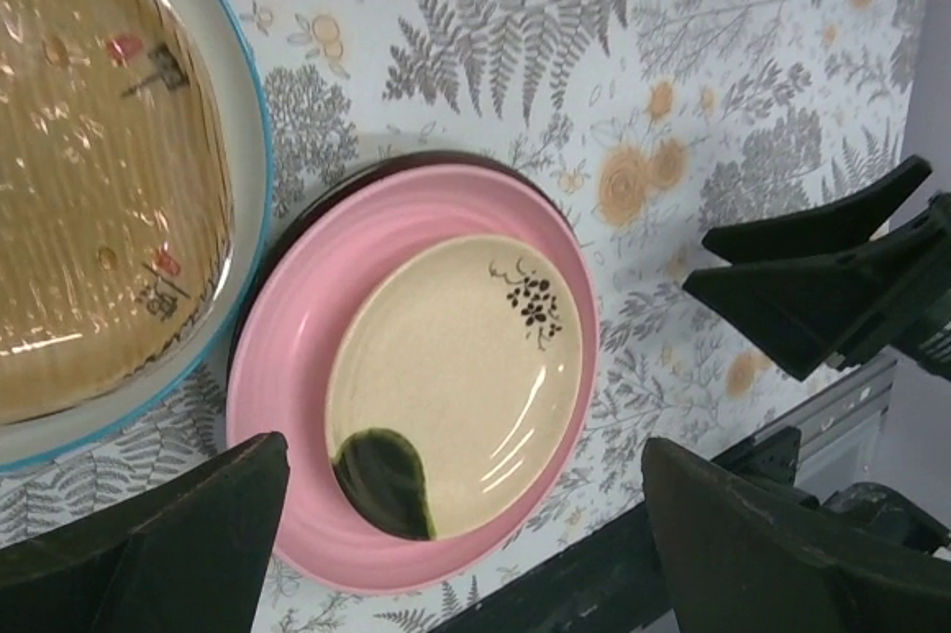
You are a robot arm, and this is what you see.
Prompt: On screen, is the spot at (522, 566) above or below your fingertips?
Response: below

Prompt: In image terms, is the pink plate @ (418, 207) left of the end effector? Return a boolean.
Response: true

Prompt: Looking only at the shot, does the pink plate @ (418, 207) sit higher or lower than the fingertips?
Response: higher

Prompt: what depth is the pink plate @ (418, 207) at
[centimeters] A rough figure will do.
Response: approximately 27cm

